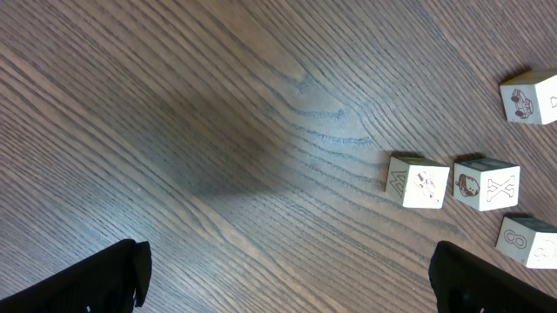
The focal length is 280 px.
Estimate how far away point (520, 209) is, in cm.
24.5
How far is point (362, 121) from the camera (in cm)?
21.5
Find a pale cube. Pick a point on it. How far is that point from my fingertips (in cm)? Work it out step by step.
Where the fingertips would meet: at (277, 257), depth ≈ 9.5 cm
Pale cube: at (528, 91), depth ≈ 19.3 cm
Ahead = object depth - fingertip depth = 19.3 - 9.5 = 9.8 cm
Right of the fingertips ≈ 17.3 cm
Down from the fingertips ≈ -7.9 cm
Straight-line distance = √(ahead² + right² + down²) = √(9.8² + 17.3² + (-7.9)²) = 21.4 cm
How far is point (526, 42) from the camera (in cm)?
21.4
